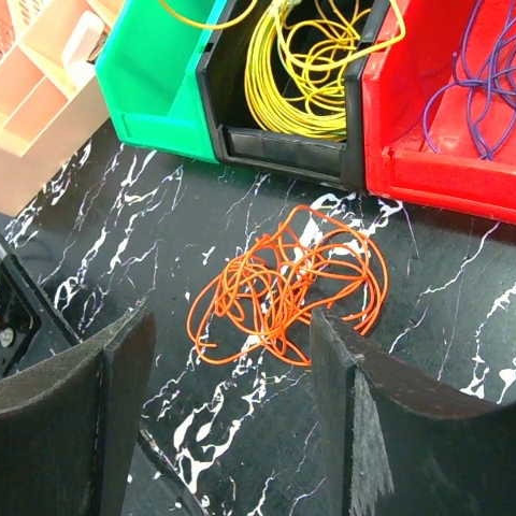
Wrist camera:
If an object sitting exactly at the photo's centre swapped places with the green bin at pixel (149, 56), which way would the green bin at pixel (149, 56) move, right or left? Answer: Right.
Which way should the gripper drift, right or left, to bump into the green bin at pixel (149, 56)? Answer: Left.
